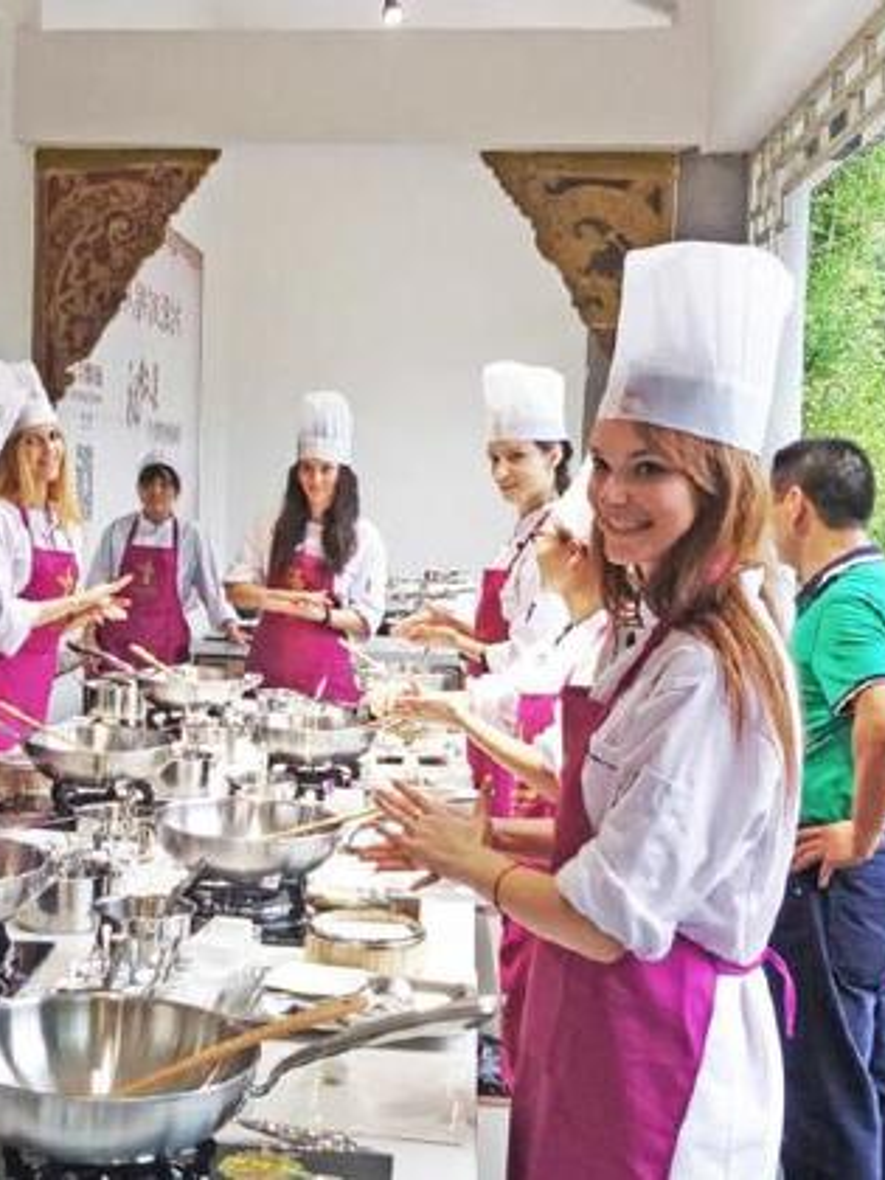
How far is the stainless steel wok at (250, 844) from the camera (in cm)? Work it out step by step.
Endpoints: (158, 838), (341, 838)
Actual size ≈ 26.8 cm
Size in the image = 341 - 158 = 183 px
Focal length ≈ 1590 px
Distance = focal length * actual size / size in the image = 1590 * 26.8 / 183 = 232.9 cm
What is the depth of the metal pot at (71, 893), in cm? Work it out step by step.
Endpoints: (106, 858), (42, 935)
Actual size ≈ 13.9 cm
Size in the image = sqrt((106 - 42)^2 + (935 - 858)^2) = 100 px
Distance = focal length * actual size / size in the image = 1590 * 13.9 / 100 = 221.0 cm
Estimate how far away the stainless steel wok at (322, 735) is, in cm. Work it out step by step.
Endpoints: (255, 721), (371, 744)
Actual size ≈ 25.6 cm
Size in the image = sqrt((371 - 255)^2 + (744 - 721)^2) = 118 px
Distance = focal length * actual size / size in the image = 1590 * 25.6 / 118 = 344.9 cm
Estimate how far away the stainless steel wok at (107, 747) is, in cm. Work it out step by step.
Endpoints: (25, 751), (171, 751)
Actual size ≈ 27.1 cm
Size in the image = 171 - 25 = 146 px
Distance = focal length * actual size / size in the image = 1590 * 27.1 / 146 = 295.1 cm
